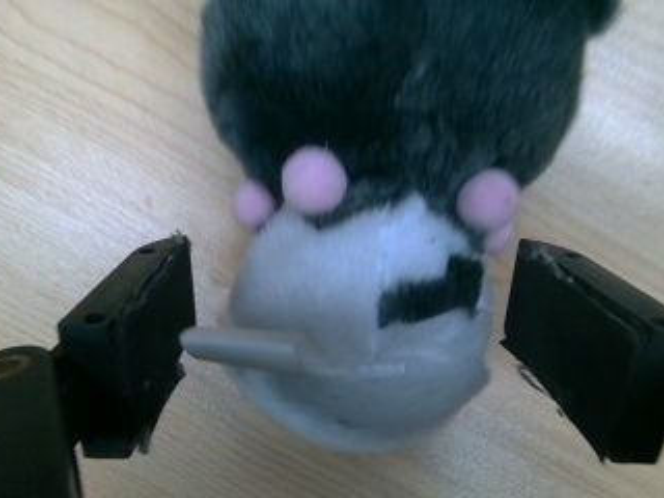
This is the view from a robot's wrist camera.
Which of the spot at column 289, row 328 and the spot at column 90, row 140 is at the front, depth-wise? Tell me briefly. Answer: The spot at column 289, row 328, I think.
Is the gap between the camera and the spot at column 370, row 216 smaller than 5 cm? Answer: no
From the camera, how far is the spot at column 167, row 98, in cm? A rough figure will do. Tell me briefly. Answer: Estimated at 11 cm.
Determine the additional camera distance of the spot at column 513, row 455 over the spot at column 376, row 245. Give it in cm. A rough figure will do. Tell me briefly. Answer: The gap is 6 cm.
